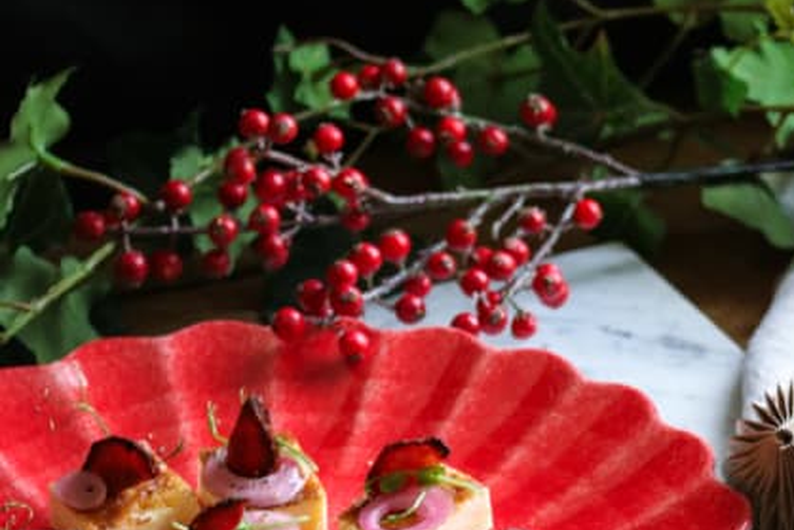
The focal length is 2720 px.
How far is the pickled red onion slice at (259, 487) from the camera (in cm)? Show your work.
Edges: (200, 474), (305, 485)
True span ~ 3.8 cm
Span in pixels = sqrt((305 - 200)**2 + (485 - 474)**2) = 106 px
Depth = focal length * true span / span in pixels = 2720 * 3.8 / 106 = 97.5 cm
